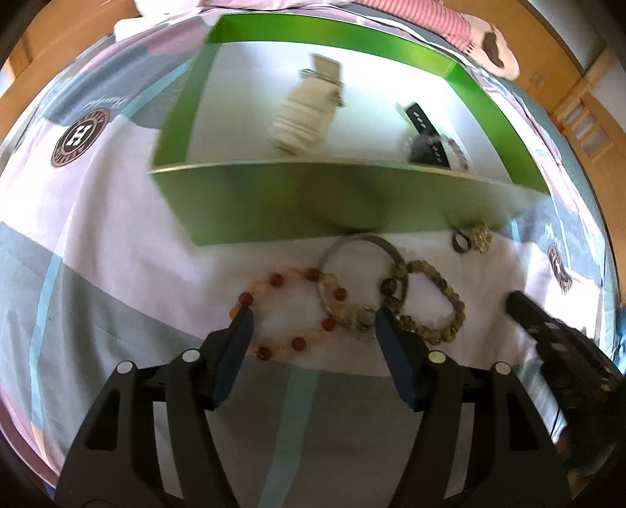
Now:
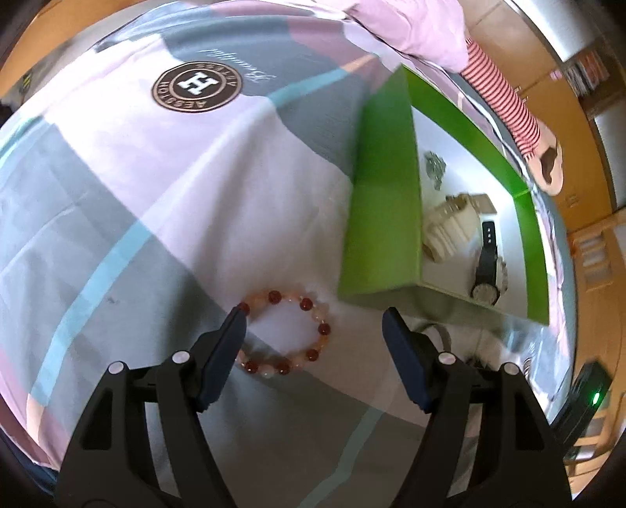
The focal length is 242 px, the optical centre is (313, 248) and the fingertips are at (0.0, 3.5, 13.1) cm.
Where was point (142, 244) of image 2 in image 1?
[57, 268]
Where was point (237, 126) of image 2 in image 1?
[97, 149]
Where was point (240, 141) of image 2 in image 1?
[99, 158]
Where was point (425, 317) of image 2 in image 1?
[341, 234]
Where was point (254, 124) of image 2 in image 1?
[108, 140]
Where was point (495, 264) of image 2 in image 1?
[438, 145]
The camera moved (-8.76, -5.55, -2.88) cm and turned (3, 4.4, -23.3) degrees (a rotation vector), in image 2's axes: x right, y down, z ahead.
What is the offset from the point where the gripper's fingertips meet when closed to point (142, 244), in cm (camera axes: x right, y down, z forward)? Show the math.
Same point in image 1: (57, 268)
Lens distortion: too large to triangulate
Depth ≈ 11.4 cm
Right of the camera ≈ -9.9 cm
Down from the camera ≈ -0.3 cm
From the fingertips = (right, down, depth) - fingertips = (-9.9, -0.3, 11.4) - (0.0, 3.5, 13.1) = (-9.9, -3.8, -1.7) cm
If I closed now, would that point be between the fingertips? no
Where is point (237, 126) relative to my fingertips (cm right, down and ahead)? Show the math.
Same point in image 1: (97, 149)
Lens distortion: too large to triangulate
Depth ≈ 14.8 cm
Right of the camera ≈ -5.3 cm
Down from the camera ≈ -8.6 cm
From the fingertips = (right, down, depth) - fingertips = (-5.3, -8.6, 14.8) - (0.0, 3.5, 13.1) = (-5.3, -12.1, 1.7) cm
If I closed now, would that point be between the fingertips? no
